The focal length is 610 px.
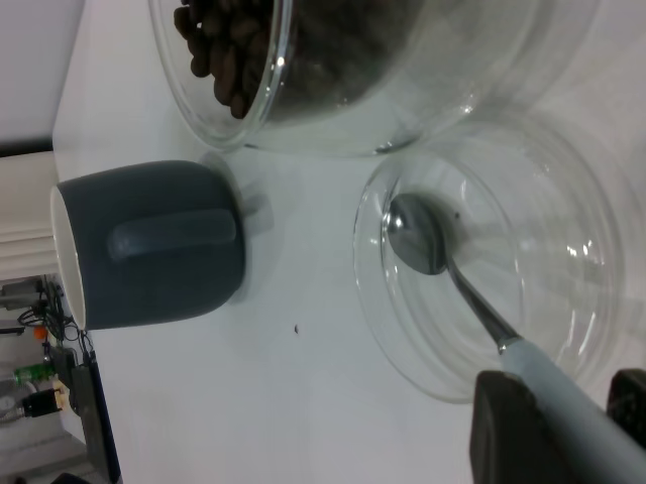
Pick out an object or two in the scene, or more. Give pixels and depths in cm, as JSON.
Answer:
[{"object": "lid", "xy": [495, 272], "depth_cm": 18.5}]

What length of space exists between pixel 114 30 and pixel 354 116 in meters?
0.358

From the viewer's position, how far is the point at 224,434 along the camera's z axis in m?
0.441

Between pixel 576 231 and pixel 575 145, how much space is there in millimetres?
22

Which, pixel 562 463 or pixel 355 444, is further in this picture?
pixel 355 444

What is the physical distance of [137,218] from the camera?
309 mm

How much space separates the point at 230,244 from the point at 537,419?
248mm

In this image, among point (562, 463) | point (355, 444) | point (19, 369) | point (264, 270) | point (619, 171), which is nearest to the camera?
point (562, 463)

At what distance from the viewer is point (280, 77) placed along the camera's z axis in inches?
4.81

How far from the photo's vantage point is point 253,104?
130 millimetres

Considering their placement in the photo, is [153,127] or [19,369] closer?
[153,127]

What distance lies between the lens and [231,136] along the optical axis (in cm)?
14.7

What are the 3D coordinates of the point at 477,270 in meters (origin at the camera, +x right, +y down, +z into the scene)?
(0.050, 0.007, 0.191)

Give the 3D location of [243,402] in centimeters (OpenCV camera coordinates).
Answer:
(-4.7, 10.0, 39.6)

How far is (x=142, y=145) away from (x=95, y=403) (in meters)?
0.983

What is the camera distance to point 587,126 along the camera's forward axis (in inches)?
5.95

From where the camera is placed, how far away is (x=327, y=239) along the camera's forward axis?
26.9 centimetres

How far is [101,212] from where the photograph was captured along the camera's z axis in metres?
0.307
